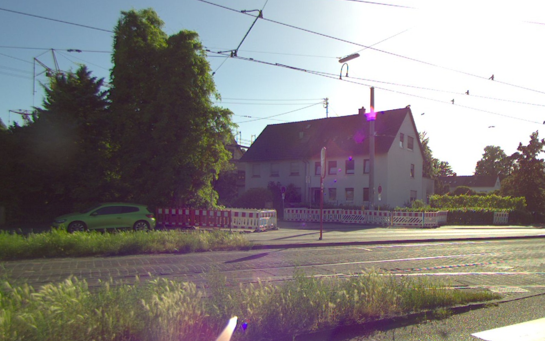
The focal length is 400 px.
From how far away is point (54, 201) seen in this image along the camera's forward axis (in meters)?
22.5

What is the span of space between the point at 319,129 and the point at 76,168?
2939 centimetres

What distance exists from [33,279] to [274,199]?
3701cm

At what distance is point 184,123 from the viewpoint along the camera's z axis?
22.8 m

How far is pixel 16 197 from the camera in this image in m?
20.9

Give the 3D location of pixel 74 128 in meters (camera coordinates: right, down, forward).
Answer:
(-10.56, -2.13, 23.25)

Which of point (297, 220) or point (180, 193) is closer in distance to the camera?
point (180, 193)

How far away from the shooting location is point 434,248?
1223cm

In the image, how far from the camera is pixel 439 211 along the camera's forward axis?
102ft

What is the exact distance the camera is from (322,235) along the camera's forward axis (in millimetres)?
17362

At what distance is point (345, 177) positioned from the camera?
4066 cm

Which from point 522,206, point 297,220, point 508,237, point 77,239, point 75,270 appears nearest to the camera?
point 75,270

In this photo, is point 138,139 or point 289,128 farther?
point 289,128

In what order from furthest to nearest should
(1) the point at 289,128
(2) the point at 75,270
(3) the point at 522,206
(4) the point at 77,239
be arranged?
(1) the point at 289,128 > (3) the point at 522,206 > (4) the point at 77,239 > (2) the point at 75,270

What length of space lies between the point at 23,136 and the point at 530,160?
161 feet

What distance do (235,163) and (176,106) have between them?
3824cm

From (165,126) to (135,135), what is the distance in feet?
6.49

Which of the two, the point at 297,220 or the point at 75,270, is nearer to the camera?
the point at 75,270

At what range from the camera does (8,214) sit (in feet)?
67.9

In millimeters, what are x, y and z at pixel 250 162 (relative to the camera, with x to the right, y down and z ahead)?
(-2532, -855, 49765)

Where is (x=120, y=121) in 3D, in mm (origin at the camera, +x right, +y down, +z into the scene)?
(-8771, -2705, 24975)

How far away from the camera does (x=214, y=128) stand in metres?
24.3

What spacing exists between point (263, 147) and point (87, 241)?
38017mm
